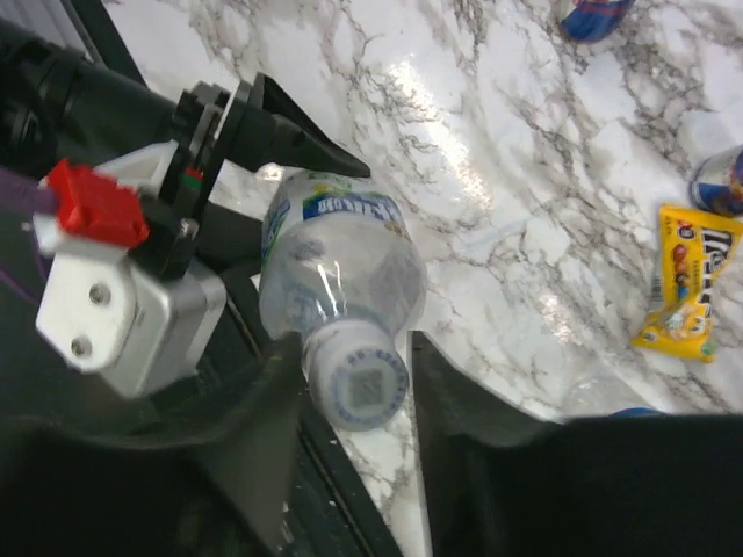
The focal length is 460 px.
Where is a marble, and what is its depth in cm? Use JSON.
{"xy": [529, 151], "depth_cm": 39.4}
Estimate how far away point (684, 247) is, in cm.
35.0
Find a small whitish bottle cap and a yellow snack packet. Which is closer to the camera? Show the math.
Small whitish bottle cap: at (356, 371), depth ≈ 13.3 cm
Yellow snack packet: at (700, 240), depth ≈ 34.9 cm
Depths: 13.3 < 34.9
Closer: small whitish bottle cap
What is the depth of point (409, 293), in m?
0.185
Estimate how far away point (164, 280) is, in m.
0.125
